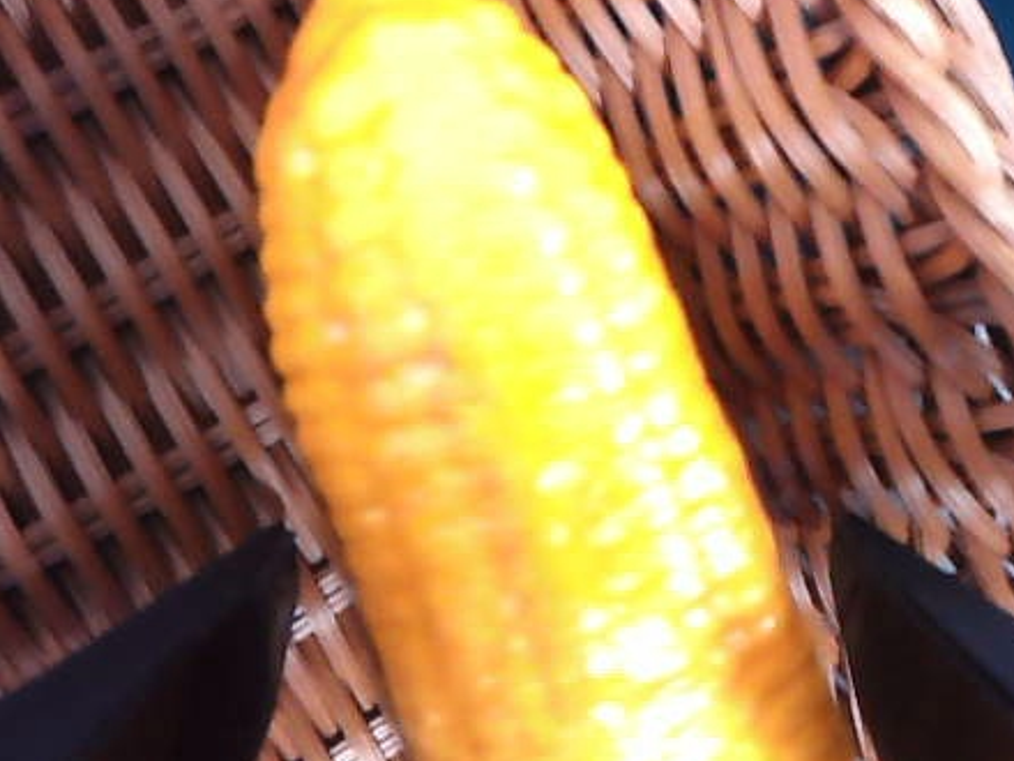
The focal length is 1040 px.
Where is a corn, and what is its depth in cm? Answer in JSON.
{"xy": [531, 480], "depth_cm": 10.0}
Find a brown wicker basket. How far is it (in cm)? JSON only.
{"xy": [851, 157], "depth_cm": 11.0}
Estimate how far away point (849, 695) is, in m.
0.122
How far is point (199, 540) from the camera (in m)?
0.130
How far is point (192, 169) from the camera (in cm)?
13.0
